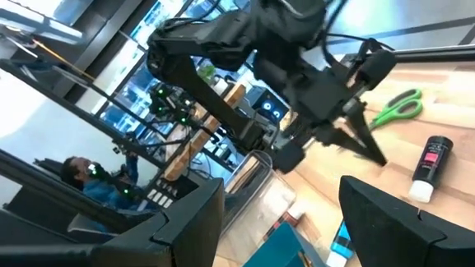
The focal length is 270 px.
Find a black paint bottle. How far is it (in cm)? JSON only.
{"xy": [430, 167], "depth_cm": 37.8}
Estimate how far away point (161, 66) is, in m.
0.512
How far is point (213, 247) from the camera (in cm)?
9.0
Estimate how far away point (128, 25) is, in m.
4.564
